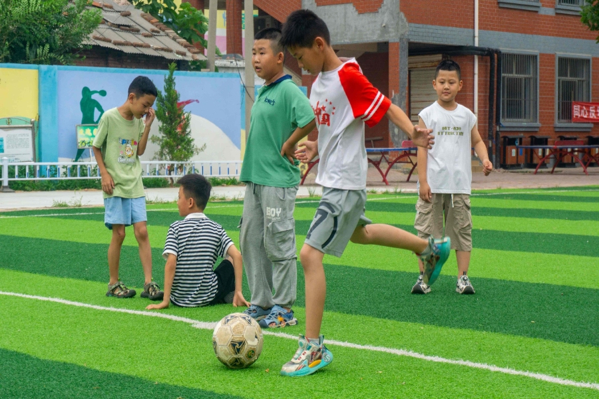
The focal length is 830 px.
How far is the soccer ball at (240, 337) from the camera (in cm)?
453.1
